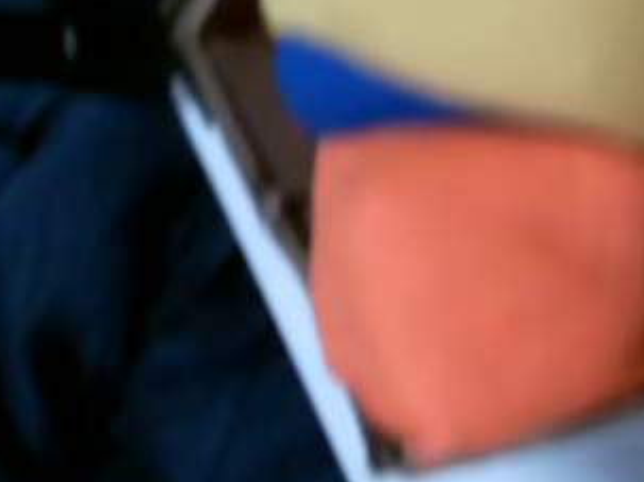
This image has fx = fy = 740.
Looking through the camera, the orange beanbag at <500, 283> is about 11.8 cm away.
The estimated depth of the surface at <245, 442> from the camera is 37.8 cm.
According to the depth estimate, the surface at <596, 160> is 11.8 cm from the camera.
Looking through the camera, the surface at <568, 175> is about 11.8 cm away.
